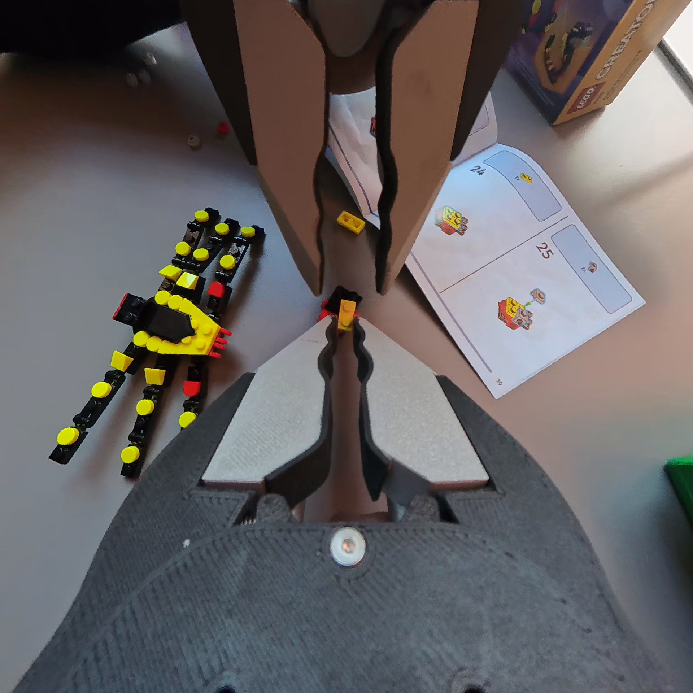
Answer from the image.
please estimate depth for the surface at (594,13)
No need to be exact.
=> About 15 cm
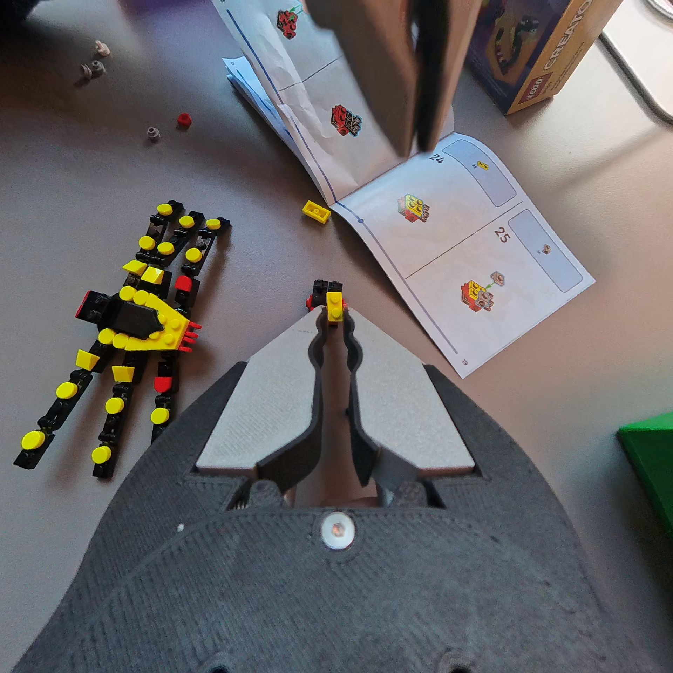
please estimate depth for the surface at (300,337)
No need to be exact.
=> About 11 cm
